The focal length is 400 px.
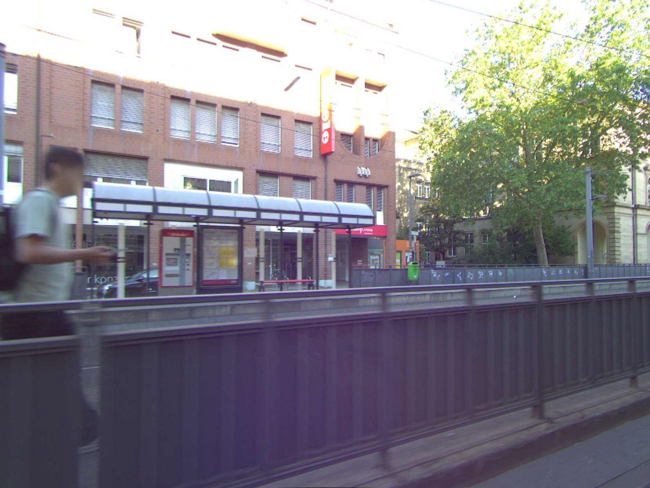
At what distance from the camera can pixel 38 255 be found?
2.07m

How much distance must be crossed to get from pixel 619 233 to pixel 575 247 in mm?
3705

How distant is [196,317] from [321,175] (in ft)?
54.1

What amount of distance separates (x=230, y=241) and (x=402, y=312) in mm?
5787

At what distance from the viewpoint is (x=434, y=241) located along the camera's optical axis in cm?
4288

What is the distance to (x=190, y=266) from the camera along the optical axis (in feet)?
38.0

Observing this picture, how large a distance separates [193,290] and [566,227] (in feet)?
127

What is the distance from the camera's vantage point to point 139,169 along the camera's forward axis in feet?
65.9

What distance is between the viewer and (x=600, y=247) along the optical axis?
119ft

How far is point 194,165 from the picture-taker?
21.4m

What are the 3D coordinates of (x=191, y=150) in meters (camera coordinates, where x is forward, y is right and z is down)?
(21.07, -6.98, -4.72)

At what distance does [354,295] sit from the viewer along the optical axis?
12.4m

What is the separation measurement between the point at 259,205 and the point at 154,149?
11.4 metres

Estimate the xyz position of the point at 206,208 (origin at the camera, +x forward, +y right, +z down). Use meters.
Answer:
(10.89, -3.23, -0.92)

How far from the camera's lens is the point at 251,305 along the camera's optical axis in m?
10.8

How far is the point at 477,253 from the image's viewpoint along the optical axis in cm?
3662

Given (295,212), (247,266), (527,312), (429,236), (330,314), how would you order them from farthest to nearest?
1. (429,236)
2. (247,266)
3. (295,212)
4. (330,314)
5. (527,312)

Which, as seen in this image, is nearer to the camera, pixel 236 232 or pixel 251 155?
pixel 236 232

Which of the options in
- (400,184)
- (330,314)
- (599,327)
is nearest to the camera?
(599,327)

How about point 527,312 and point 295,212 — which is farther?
point 295,212

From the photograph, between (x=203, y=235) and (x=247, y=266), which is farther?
(x=247, y=266)

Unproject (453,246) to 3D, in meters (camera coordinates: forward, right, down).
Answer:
(46.54, 14.92, 0.30)

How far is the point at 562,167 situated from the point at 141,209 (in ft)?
87.2
